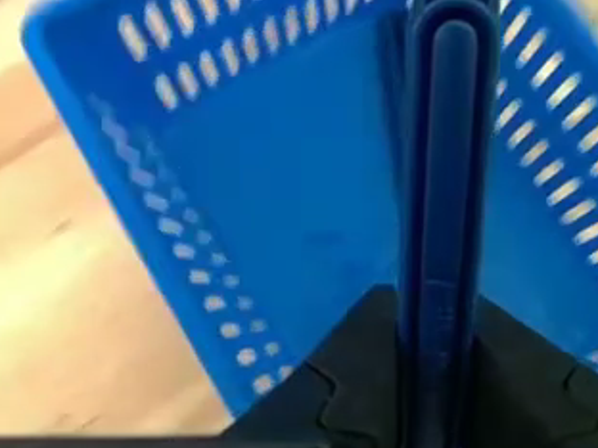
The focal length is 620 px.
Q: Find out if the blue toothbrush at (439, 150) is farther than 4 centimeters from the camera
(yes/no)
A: Yes.
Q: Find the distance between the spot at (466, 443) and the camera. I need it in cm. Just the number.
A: 8.9
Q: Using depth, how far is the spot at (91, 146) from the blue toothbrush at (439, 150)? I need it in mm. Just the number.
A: 89
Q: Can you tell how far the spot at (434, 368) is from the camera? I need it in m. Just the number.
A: 0.080
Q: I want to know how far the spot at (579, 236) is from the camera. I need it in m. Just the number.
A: 0.172
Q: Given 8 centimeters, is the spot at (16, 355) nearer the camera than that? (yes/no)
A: No.
